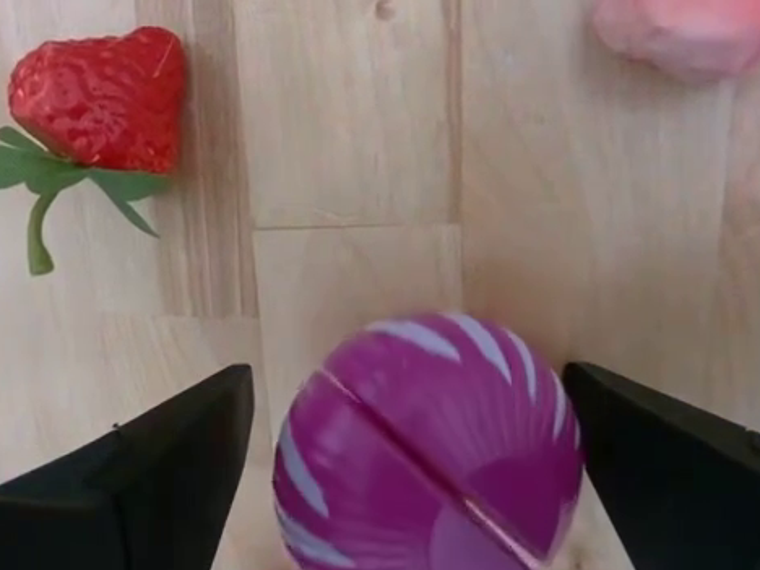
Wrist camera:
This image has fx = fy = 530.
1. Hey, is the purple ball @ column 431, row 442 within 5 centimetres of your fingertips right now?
yes
